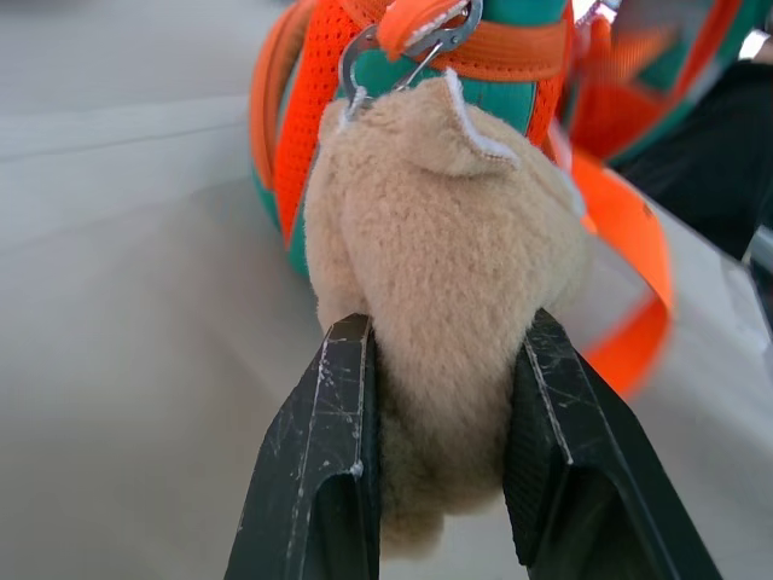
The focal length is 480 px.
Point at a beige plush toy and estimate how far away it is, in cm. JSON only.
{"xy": [441, 291], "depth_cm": 7.5}
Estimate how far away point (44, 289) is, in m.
0.140
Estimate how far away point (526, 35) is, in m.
0.114
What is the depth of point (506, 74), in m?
0.117
